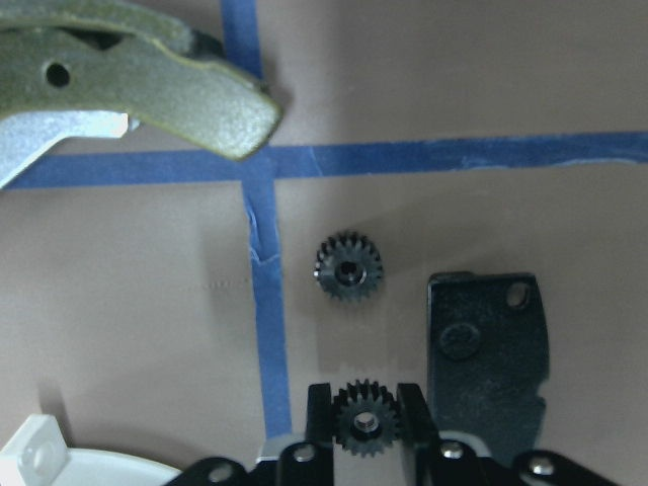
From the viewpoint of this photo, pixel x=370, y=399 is 148 mm away.
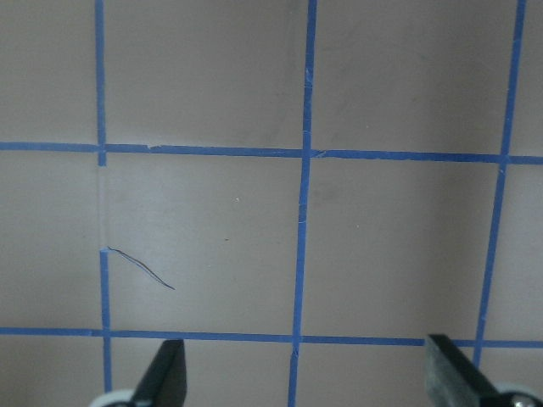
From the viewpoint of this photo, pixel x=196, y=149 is 475 mm away.
